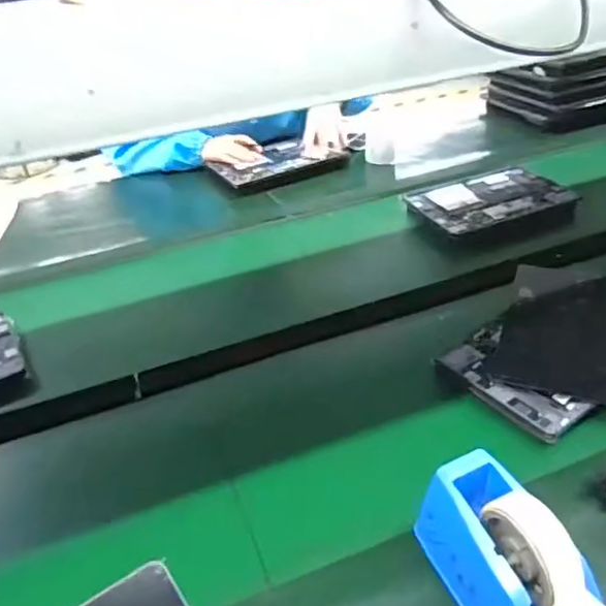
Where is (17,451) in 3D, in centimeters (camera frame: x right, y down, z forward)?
(-32.8, 17.1, 71.4)

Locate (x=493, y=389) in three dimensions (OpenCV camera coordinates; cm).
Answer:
(21.2, 9.6, 68.0)

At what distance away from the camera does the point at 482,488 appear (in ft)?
1.691

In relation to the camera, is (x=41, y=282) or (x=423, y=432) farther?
(x=41, y=282)

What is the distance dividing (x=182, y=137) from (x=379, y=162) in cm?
41.4

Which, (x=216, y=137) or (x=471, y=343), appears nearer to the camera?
(x=471, y=343)

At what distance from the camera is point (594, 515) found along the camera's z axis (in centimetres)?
55.6

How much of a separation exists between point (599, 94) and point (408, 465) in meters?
1.080

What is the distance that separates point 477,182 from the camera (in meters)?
1.109

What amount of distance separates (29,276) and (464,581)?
2.762 feet

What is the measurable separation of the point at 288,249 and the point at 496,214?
0.350m

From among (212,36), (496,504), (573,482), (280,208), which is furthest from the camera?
(280,208)

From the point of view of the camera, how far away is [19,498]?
70.4 centimetres

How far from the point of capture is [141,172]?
4.385ft

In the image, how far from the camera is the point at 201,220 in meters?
1.246

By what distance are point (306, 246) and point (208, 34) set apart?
71.2cm

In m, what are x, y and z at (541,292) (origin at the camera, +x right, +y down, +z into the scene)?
(0.312, -0.013, 0.800)

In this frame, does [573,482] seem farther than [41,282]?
No

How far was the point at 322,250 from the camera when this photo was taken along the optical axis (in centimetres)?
105.1

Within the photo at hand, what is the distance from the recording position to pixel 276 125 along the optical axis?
1.367 meters

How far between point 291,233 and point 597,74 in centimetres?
80.2

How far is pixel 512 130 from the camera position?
1.470 metres

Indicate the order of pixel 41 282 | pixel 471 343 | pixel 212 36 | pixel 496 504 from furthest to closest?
pixel 41 282 > pixel 471 343 > pixel 496 504 > pixel 212 36
